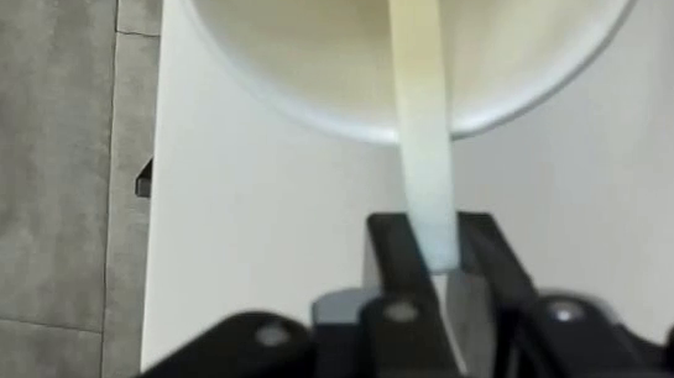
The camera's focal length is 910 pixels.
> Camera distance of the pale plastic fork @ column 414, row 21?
17.8 centimeters
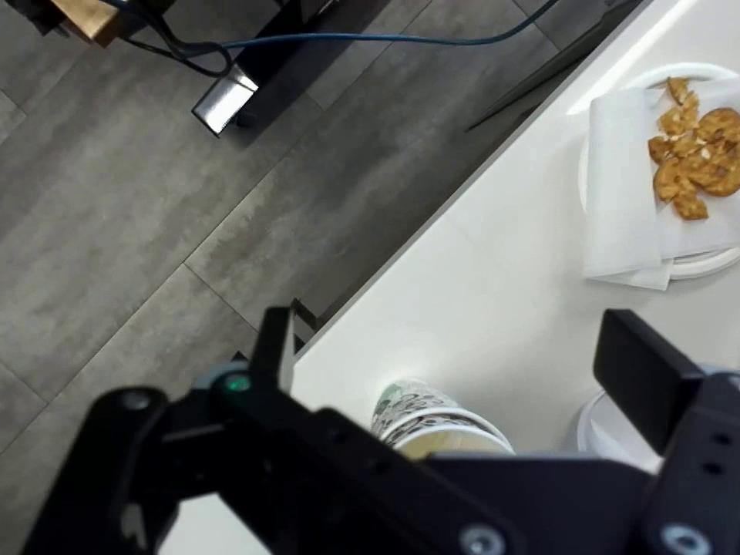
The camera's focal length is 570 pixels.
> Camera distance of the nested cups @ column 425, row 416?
31.6 centimeters
